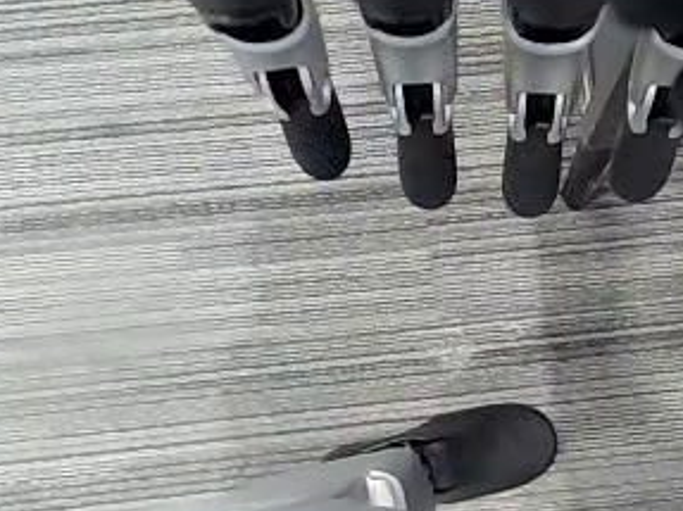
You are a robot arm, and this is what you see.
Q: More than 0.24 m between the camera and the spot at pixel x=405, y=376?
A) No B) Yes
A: B
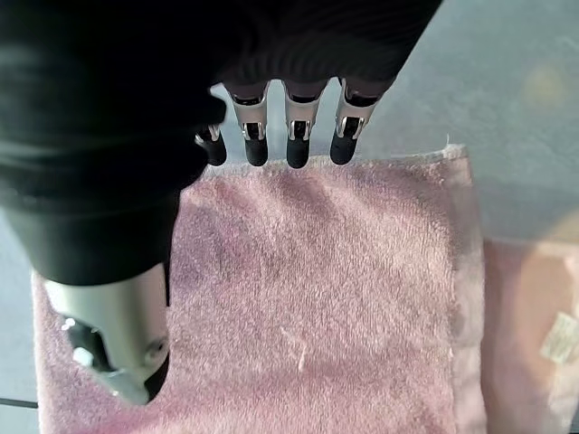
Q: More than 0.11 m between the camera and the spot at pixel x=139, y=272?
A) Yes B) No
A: B
